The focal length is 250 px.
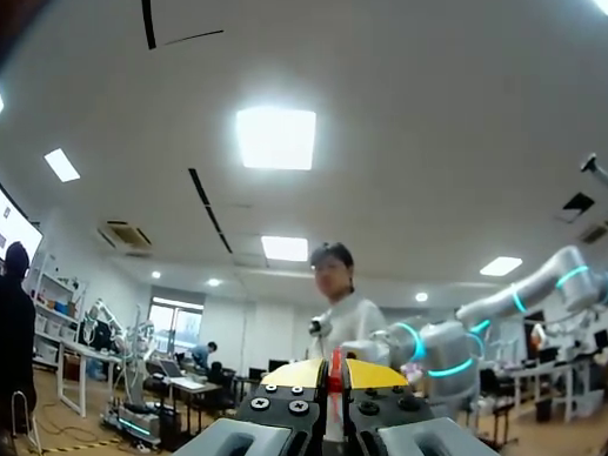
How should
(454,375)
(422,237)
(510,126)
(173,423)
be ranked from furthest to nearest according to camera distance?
(422,237) → (173,423) → (510,126) → (454,375)

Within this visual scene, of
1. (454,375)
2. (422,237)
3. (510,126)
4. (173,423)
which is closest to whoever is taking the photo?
(454,375)

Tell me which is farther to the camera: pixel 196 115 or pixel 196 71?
pixel 196 115

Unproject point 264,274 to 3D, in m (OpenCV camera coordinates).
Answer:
(-0.655, 0.739, 3.957)

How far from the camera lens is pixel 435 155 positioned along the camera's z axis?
1816 millimetres

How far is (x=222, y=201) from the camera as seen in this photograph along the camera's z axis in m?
2.584

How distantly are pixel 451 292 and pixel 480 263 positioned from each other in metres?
1.086

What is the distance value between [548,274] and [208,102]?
2.115 metres

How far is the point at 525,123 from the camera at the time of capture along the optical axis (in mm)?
1277

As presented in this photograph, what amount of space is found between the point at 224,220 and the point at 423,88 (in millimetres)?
2462

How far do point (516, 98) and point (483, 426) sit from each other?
396.6cm

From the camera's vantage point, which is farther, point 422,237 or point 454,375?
point 422,237

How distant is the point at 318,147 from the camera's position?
192.8 centimetres

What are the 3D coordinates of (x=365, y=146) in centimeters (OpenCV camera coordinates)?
(46.6, -65.8, 186.6)

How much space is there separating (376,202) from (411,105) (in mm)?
1125

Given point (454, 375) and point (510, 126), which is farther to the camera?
point (510, 126)

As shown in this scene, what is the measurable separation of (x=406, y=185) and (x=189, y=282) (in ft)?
14.343

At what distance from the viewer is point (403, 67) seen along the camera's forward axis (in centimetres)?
125.4

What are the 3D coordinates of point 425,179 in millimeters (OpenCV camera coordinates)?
(1090, -471, 2065)

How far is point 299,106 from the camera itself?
162.0 cm

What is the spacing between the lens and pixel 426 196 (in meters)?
2.251

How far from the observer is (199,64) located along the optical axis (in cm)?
131.1

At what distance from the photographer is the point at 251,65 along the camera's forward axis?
1.351 m
